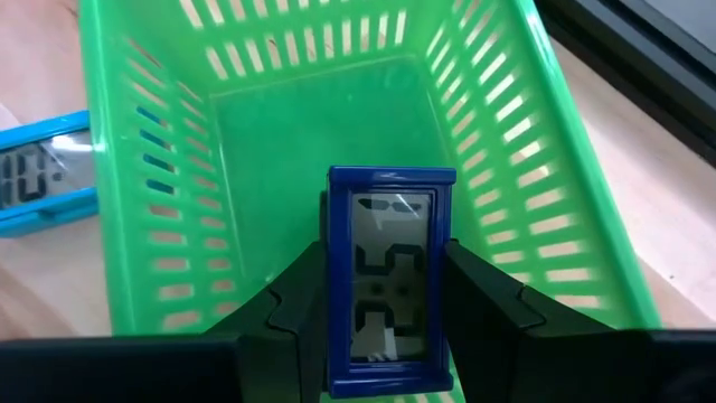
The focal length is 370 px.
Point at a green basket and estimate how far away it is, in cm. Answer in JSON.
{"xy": [254, 91], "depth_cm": 14.5}
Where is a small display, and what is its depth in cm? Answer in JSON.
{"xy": [48, 166], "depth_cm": 12.6}
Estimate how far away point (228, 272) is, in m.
0.127
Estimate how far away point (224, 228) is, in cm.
12.9
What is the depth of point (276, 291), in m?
0.073
